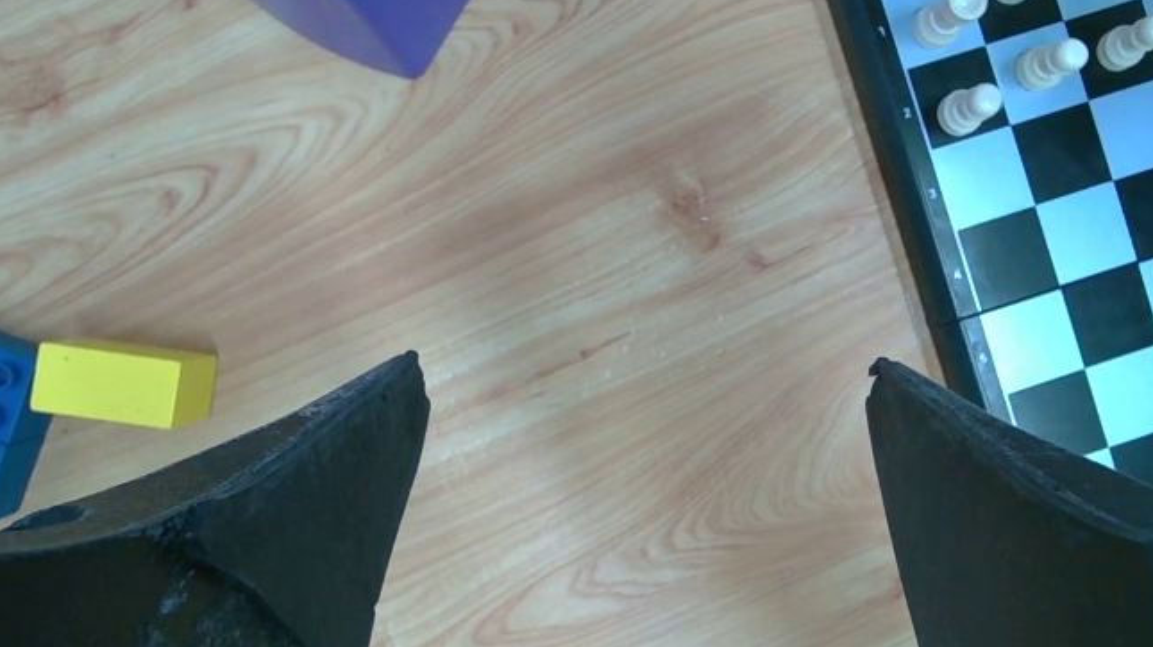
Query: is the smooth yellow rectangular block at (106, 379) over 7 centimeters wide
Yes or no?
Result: no
